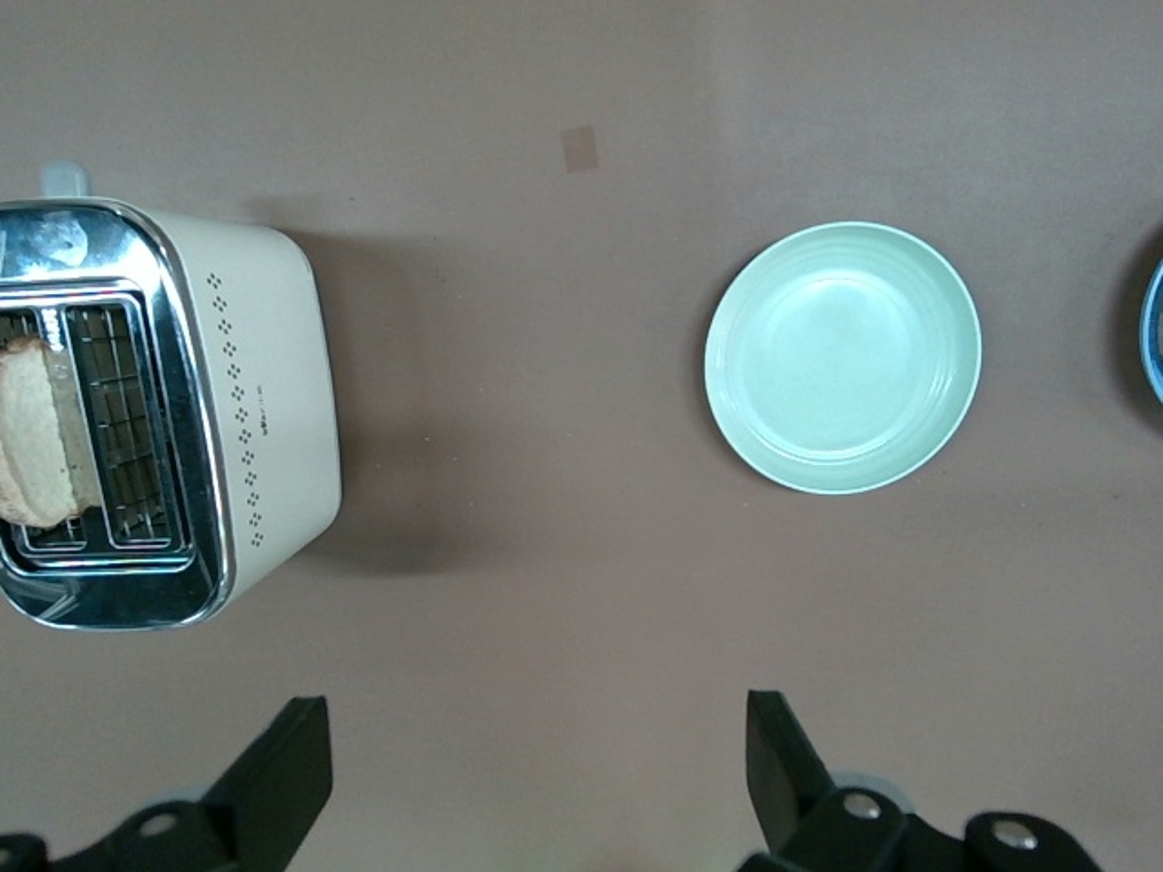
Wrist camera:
The toaster gets reached by a sideways scan starting at the image centre if the scan goes which way, right or left? Format: JSON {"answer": "left"}
On which side should I place a label so it stays clear of the pale mint-green plate near (845, 335), right or left? Format: JSON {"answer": "left"}
